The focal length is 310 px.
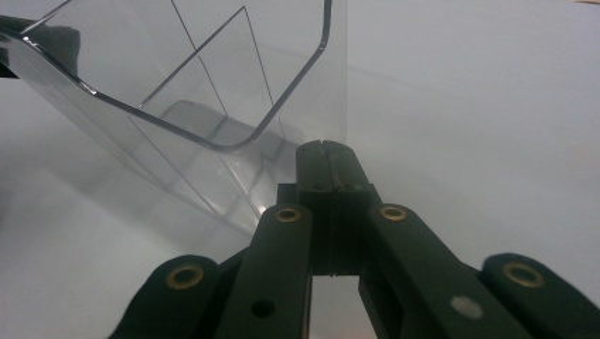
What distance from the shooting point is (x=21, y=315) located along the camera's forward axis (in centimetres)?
14.4

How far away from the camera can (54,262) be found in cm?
15.7

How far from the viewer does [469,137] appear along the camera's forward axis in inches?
6.55

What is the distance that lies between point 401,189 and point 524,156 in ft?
0.218

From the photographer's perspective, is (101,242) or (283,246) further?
(101,242)

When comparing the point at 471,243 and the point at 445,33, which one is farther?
the point at 445,33

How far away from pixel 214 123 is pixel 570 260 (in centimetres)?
19.3

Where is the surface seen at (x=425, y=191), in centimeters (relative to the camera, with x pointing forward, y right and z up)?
(15.3, 6.2, -1.1)

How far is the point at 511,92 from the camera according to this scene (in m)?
0.180

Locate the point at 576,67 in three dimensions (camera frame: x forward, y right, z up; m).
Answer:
(0.184, 0.166, 0.062)

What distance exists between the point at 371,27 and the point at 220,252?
0.190 metres

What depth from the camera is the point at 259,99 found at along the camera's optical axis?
210mm

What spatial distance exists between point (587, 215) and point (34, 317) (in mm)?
257

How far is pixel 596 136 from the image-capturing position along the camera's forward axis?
0.157 meters

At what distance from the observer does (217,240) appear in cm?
15.2

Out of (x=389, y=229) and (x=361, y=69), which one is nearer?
(x=389, y=229)

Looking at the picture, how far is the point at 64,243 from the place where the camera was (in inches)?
6.38
